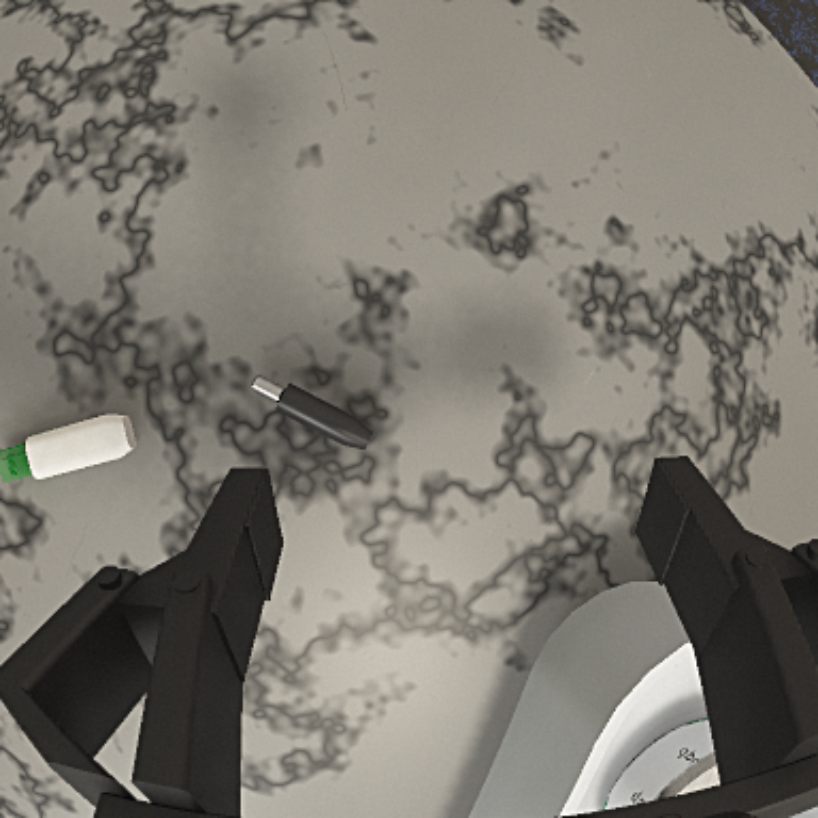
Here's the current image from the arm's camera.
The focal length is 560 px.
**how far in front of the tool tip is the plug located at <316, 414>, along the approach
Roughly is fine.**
6 cm more.

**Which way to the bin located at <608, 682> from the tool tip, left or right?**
Pretty sure it's right.

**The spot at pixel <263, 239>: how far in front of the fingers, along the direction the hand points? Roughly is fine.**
Close to 10 cm.

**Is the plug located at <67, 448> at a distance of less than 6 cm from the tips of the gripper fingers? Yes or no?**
No

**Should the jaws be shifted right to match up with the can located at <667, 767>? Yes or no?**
Yes

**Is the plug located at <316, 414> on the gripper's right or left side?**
I'd say left.

